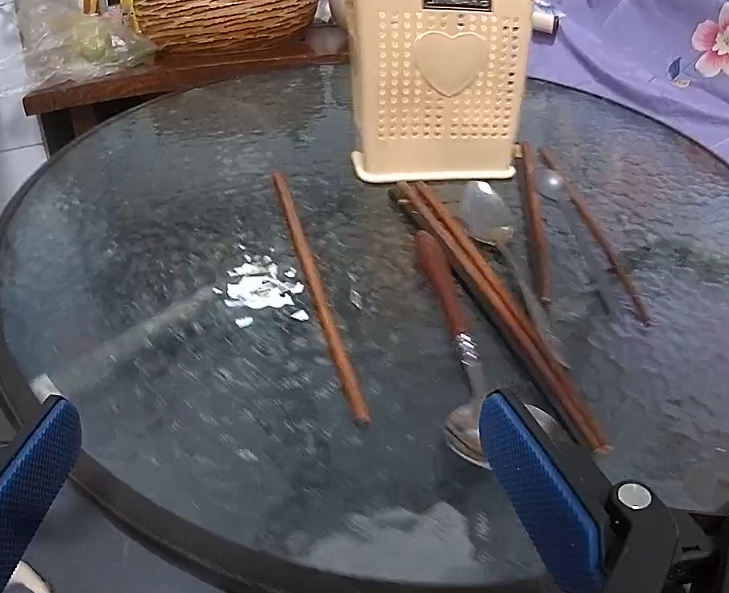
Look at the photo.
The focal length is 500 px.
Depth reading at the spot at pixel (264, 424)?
approximately 20.4 cm
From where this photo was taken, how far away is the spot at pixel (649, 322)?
approximately 25.9 cm
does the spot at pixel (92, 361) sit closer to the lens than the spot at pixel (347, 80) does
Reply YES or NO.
YES
